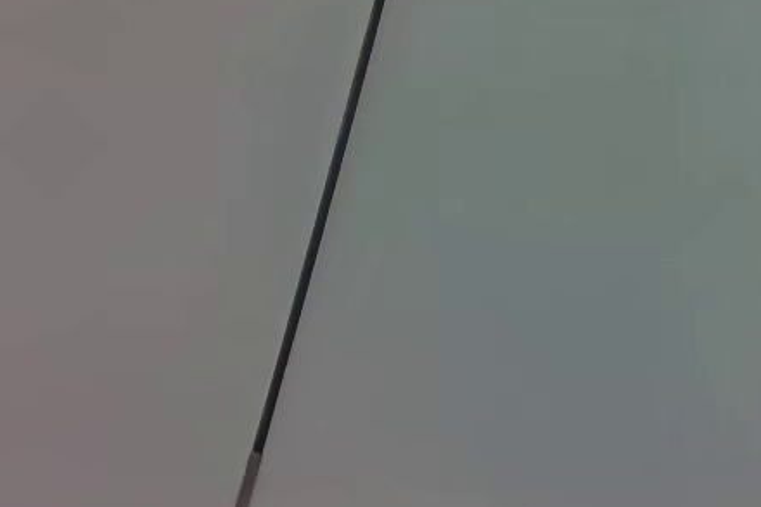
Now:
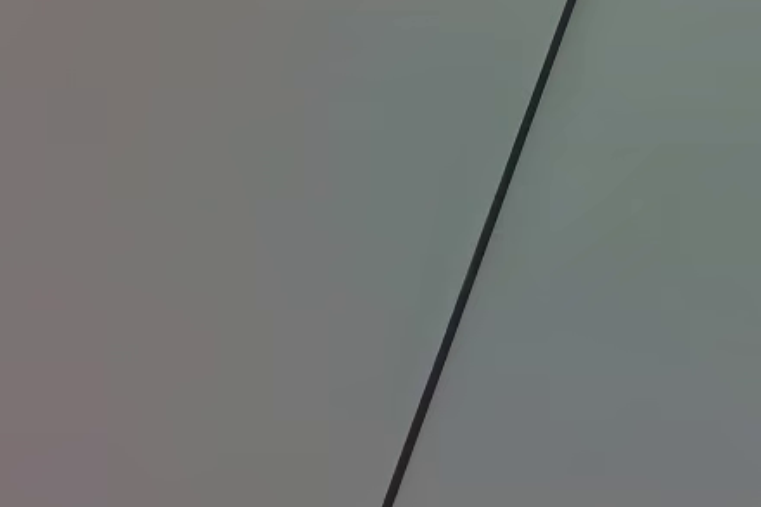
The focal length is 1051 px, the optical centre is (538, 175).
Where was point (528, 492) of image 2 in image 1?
[423, 336]
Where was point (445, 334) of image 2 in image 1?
[321, 187]
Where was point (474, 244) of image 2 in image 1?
[343, 90]
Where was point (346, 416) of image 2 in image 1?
[224, 279]
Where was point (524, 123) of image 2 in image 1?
out of view
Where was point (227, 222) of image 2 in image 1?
[64, 85]
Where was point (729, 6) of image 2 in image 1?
out of view
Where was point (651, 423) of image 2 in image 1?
[542, 255]
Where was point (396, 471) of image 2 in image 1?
[284, 329]
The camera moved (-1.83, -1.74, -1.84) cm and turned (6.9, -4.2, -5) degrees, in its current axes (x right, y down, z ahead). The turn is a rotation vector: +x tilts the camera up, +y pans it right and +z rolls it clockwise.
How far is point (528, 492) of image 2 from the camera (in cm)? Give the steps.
In image 1: (423, 336)
Lens distortion: small
Without the rotation = (423, 336) rotated by (-6.9, 4.2, 5) degrees = (479, 460)
Shift in x = 479 − 528 = -49 px
Pixels from centre = 479 − 538 = -59 px
Depth = (focal length × move right − pixels from centre × move ahead) ÷ shift = (1051 × (-1.83) − (-59) × (-1.84)) ÷ (-49) = (-1923.33 − 108.56) ÷ (-49) = -2031.89 ÷ (-49) = 41.5 cm
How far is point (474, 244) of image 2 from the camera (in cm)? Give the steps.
In image 1: (343, 90)
Lens distortion: small
Without the rotation = (343, 90) rotated by (-6.9, 4.2, 5) degrees = (425, 204)
Shift in x = 425 − 474 = -49 px
Pixels from centre = 425 − 538 = -113 px
Depth = (focal length × move right − pixels from centre × move ahead) ÷ shift = (1051 × (-1.83) − (-113) × (-1.84)) ÷ (-49) = (-1923.33 − 207.92) ÷ (-49) = -2131.25 ÷ (-49) = 43.5 cm
